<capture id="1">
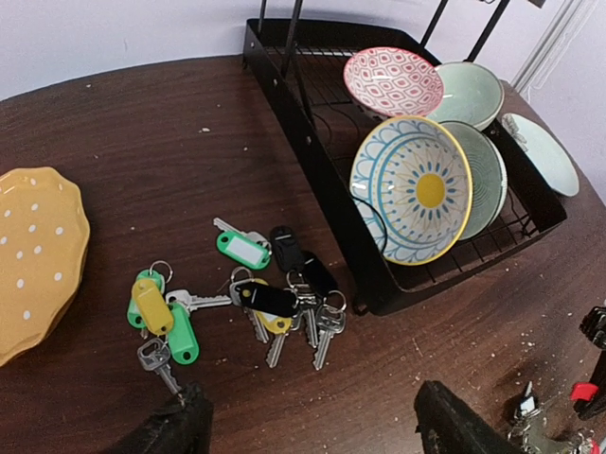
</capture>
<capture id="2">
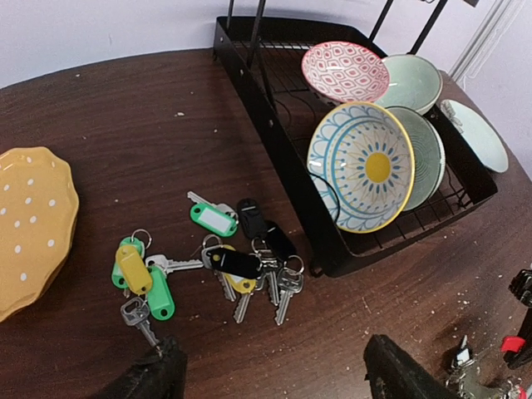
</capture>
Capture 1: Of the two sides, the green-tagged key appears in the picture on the left.
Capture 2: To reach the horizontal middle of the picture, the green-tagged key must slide right.
